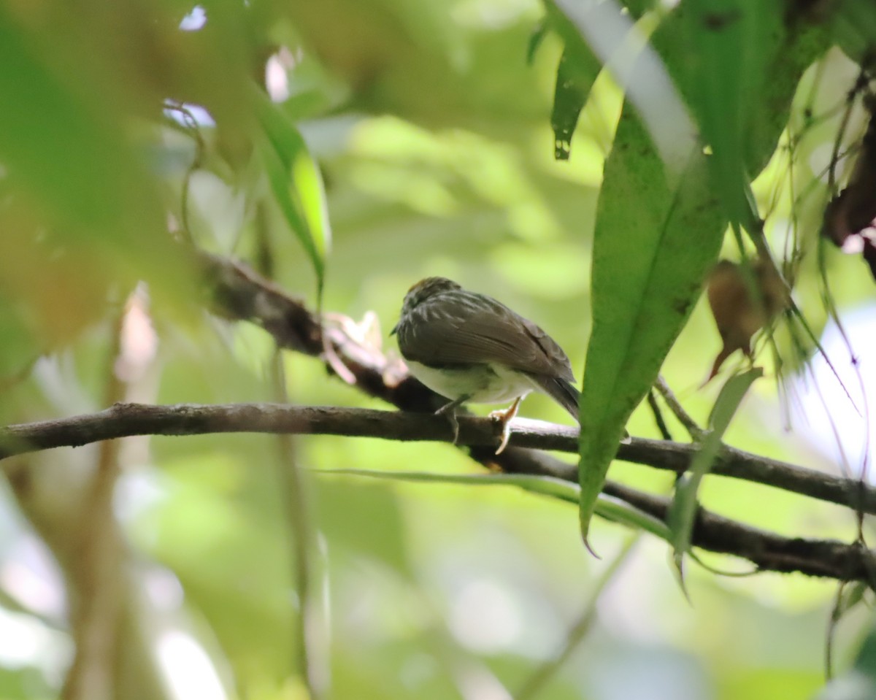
- I want to know how far the bird is from the camera.
1) 0.30 m
2) 0.42 m
3) 0.60 m
- 3) 0.60 m
- Could you estimate how much farther the long narrow leaf at pixel <533, 487> is from the camera than the spot at pixel <701, 247>?
1) 0.01 m
2) 0.09 m
3) 0.05 m
4) 0.02 m
- 2) 0.09 m
- 0.5 m — is the spot at pixel <386, 189> closer than that to the camera?
1) No
2) Yes
- 1) No
